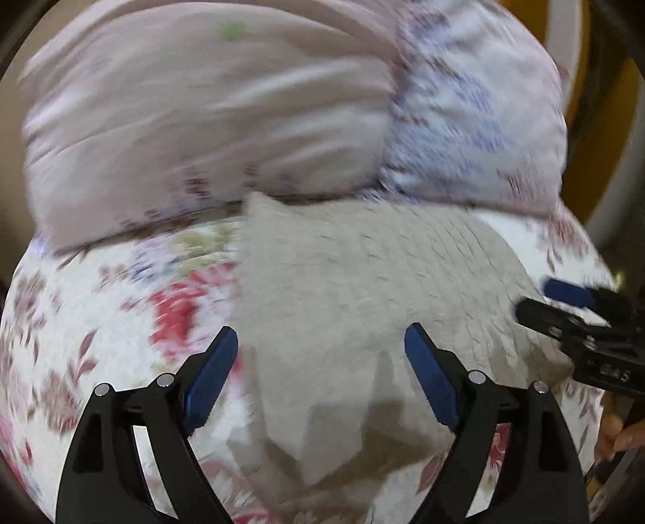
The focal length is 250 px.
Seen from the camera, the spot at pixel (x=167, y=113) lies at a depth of 15.2 centimeters.
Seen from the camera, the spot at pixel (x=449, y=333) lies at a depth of 13.6 centimeters.
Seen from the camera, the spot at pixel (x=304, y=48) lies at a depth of 15.8 centimeters.
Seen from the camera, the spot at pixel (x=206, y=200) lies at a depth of 23.0 centimeters.
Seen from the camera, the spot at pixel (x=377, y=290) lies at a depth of 14.7 centimeters.
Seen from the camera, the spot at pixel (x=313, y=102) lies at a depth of 19.9 centimeters.
